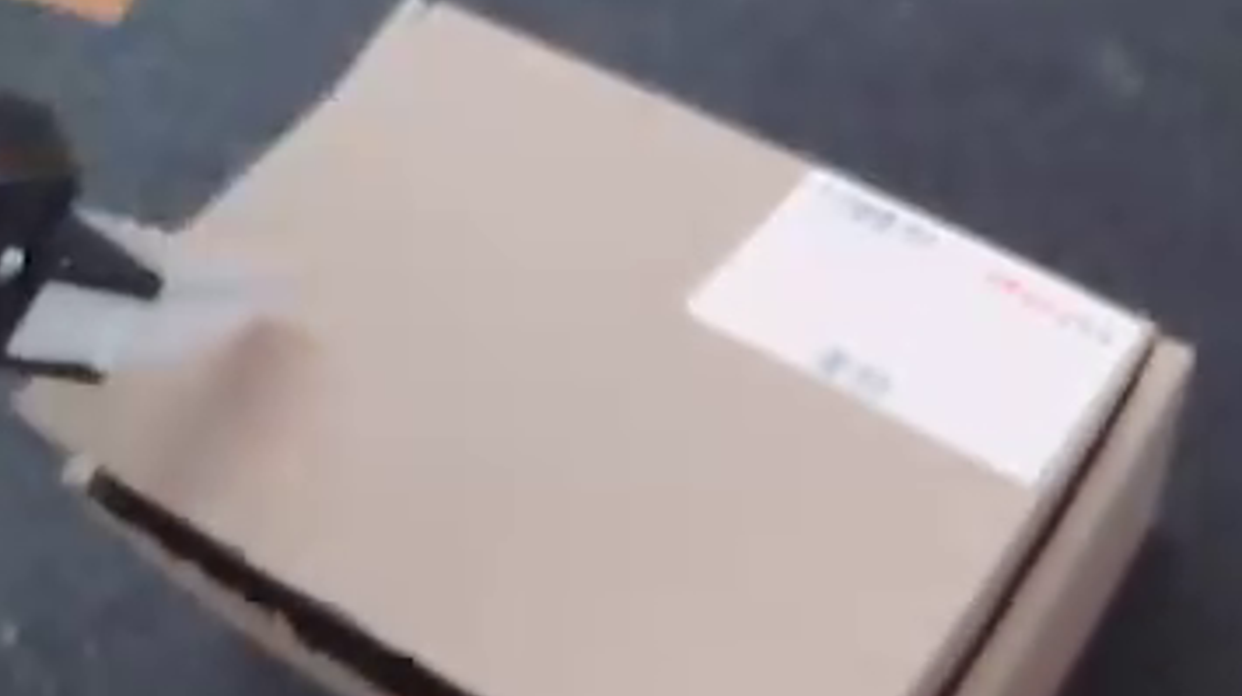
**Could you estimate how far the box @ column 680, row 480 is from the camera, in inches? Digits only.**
13.0

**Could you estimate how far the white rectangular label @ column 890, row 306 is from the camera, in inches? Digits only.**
13.3

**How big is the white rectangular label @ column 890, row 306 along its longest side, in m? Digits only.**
0.072

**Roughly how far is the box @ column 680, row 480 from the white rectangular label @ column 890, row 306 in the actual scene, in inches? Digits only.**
1.9

